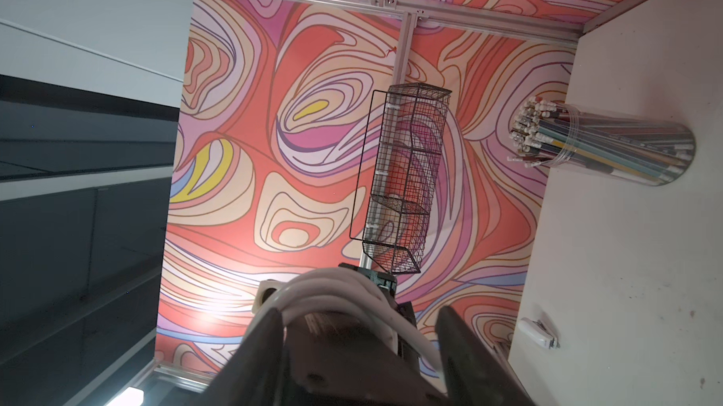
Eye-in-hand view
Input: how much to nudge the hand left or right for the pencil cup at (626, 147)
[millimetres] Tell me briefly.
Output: 340 mm to the right, more or less.
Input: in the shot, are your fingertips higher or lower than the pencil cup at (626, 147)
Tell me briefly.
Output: In the shot, the fingertips appear lower than the pencil cup at (626, 147).
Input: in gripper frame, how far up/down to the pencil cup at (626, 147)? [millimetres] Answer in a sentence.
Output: You'd move 40 mm down.
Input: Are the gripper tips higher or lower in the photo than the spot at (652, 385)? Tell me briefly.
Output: The gripper tips are higher in the photo.
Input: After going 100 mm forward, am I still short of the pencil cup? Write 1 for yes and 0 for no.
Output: 1
